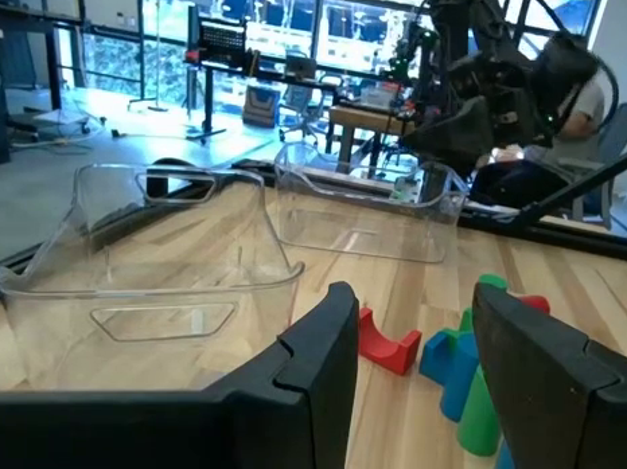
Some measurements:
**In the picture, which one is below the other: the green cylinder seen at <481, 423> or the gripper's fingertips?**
The green cylinder seen at <481, 423> appears below the gripper's fingertips in the picture.

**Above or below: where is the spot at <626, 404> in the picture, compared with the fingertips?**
The spot at <626, 404> appears below the fingertips in the picture.

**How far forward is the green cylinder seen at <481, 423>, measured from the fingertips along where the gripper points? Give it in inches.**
About 5.3 in, forward only.

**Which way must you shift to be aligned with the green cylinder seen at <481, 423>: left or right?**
Right!

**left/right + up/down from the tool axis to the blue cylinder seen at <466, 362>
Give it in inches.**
It needs 2.2 in to the right and 5.8 in down.

